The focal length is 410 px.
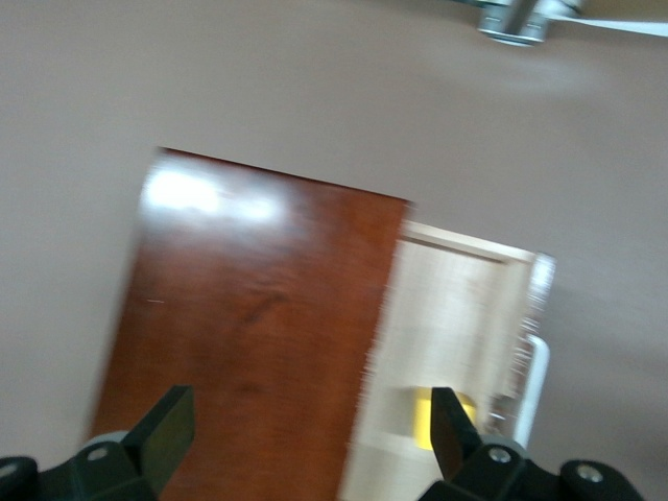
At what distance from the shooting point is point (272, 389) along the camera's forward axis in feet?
1.227

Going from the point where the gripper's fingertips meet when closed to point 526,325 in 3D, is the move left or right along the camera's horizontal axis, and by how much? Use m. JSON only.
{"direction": "right", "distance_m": 0.187}

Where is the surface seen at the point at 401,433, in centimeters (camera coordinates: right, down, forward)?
(7.2, 20.2, 45.5)

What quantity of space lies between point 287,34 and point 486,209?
1.319 feet

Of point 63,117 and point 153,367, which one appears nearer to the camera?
point 153,367

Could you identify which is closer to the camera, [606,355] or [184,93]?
[606,355]

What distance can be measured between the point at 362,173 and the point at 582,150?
31.0 centimetres

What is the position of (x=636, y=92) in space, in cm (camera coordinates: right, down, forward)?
(41.7, -22.7, 56.0)

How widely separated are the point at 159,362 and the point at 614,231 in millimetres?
592

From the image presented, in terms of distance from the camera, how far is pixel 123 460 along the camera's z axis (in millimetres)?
107

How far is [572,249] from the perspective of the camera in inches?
21.86

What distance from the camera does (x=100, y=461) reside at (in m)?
0.105

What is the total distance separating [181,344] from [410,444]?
273 millimetres

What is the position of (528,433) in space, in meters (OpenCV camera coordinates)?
(0.259, 0.242, 0.543)

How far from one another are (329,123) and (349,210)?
276 mm

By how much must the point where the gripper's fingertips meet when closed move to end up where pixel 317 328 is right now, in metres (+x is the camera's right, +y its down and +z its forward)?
(-0.008, 0.005, 0.209)

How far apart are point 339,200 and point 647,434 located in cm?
51.9

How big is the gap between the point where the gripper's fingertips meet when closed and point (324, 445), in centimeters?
22.8

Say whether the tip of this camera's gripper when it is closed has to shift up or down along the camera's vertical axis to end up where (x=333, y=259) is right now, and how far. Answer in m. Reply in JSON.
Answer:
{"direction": "up", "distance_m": 0.058}

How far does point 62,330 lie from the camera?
63.0 cm

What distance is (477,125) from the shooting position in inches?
22.84

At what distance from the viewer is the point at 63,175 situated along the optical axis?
2.126ft

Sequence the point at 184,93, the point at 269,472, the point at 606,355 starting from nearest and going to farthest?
1. the point at 269,472
2. the point at 606,355
3. the point at 184,93

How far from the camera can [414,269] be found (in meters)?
0.462

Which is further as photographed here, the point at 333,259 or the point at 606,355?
the point at 606,355

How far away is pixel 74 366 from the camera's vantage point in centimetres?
62.4

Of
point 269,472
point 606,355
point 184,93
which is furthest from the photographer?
point 184,93
